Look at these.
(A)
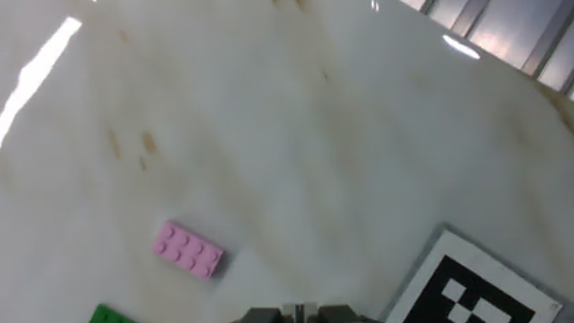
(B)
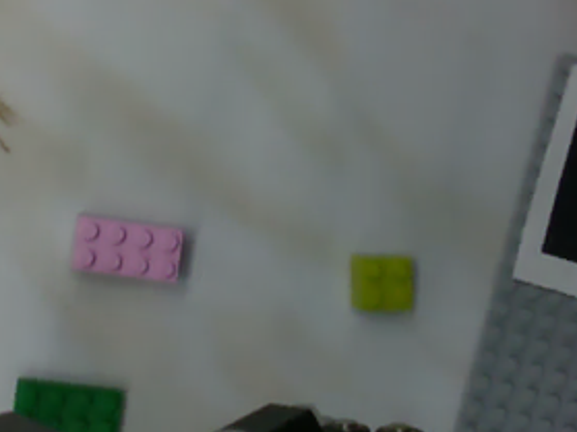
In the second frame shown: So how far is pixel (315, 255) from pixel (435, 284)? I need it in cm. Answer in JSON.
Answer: {"estimate_cm": 4.0}
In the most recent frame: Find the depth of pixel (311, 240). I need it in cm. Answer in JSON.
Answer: {"estimate_cm": 29.6}
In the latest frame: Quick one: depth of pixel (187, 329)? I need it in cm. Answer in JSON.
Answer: {"estimate_cm": 28.8}
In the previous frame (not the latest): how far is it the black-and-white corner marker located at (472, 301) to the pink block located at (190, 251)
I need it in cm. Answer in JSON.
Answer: {"estimate_cm": 13.7}
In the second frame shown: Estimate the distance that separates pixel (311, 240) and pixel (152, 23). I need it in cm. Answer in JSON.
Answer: {"estimate_cm": 8.4}
